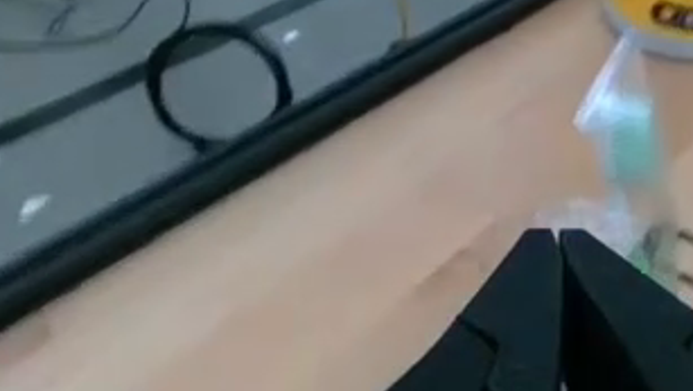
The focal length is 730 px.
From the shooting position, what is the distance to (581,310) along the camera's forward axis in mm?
83

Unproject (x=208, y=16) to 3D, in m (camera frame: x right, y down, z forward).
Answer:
(-0.352, -0.472, 1.985)

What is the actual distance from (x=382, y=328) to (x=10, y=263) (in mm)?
173

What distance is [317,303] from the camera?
0.37 metres

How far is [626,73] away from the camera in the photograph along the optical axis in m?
0.18

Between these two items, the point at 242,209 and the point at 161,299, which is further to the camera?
the point at 242,209

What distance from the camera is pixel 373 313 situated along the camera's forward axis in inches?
14.40

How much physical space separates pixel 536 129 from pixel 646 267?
0.728 feet

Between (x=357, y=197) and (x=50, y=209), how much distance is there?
1.28m

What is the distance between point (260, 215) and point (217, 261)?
0.03 meters

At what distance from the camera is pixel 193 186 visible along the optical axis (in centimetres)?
40.1

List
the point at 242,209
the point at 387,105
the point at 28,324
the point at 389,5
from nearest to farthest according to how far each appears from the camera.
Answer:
the point at 28,324, the point at 242,209, the point at 387,105, the point at 389,5

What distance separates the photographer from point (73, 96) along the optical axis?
5.847ft

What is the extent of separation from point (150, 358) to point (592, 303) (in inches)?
12.05

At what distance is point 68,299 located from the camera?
1.247 ft

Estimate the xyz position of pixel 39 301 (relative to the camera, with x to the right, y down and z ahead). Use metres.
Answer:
(-0.138, 0.048, 0.375)

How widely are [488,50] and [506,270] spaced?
0.43 m

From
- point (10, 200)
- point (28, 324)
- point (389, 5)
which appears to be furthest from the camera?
point (389, 5)

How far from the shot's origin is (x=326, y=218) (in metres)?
0.41

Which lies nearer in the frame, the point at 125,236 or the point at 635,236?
the point at 635,236

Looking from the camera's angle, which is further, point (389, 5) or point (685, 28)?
point (389, 5)

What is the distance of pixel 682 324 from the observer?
0.231ft

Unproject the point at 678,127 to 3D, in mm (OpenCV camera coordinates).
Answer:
(213, -42, 440)
